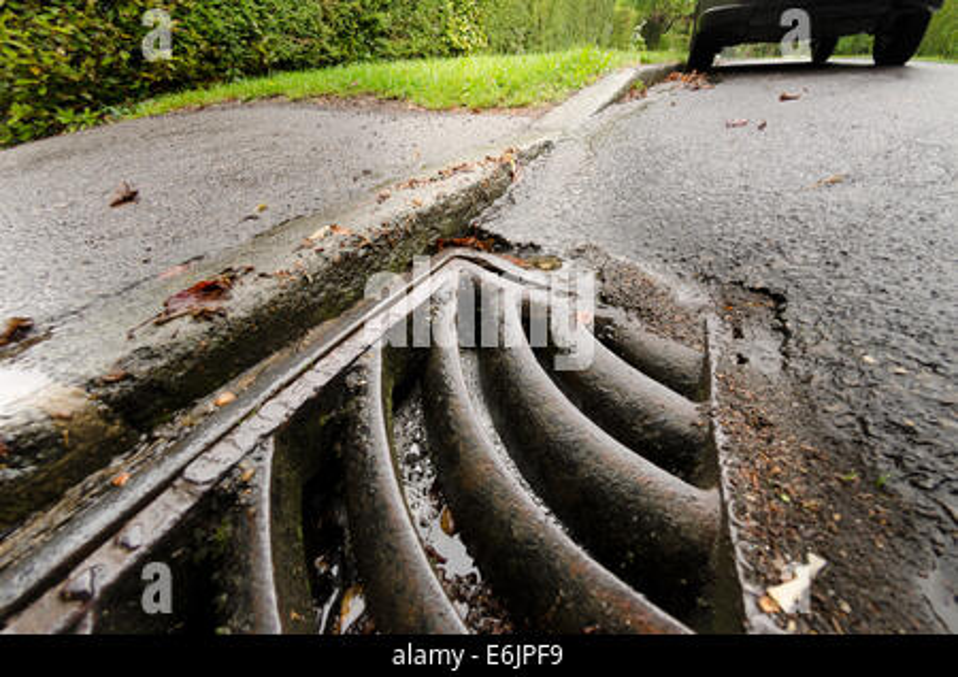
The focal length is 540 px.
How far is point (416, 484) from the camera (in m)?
0.34
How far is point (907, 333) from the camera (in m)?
0.38
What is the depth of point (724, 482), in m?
0.31
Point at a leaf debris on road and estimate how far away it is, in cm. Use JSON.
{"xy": [199, 299], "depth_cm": 39.0}
